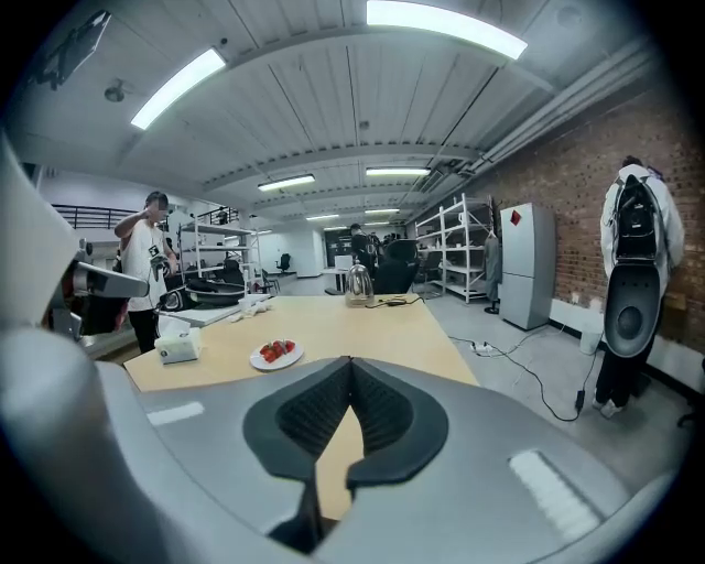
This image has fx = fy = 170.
Query: Locate the plate and estimate the distance from the camera (meters).
Result: <261, 361>, 0.38 m
